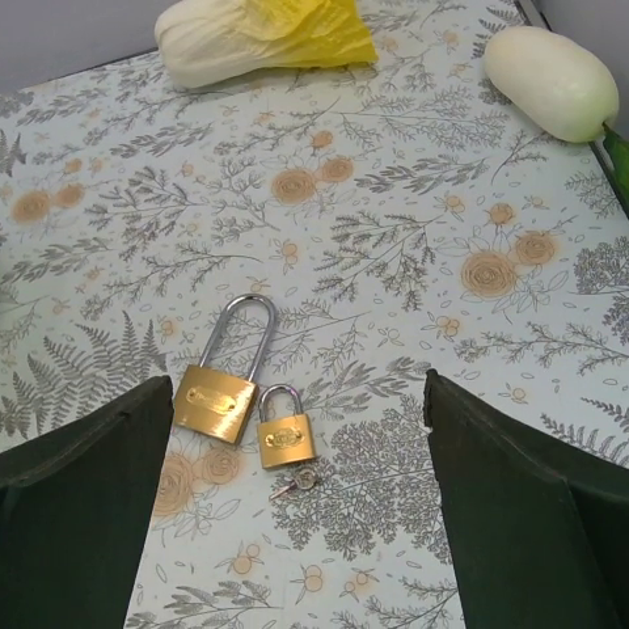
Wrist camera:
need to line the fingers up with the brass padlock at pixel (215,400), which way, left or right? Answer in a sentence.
With the gripper as reference, the brass padlock at pixel (215,400) sits to the left.

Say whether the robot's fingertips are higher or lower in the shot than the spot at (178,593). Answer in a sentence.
The robot's fingertips are higher in the shot.

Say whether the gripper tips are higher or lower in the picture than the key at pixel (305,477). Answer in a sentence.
The gripper tips are higher in the picture.

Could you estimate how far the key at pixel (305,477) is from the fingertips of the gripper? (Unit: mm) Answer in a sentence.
The distance from the fingertips to the key at pixel (305,477) is 213 mm.

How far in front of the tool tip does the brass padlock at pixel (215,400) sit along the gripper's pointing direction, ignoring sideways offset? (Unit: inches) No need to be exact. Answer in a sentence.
Measured along the approach axis, the fingertips are short of the brass padlock at pixel (215,400) by 4 in.

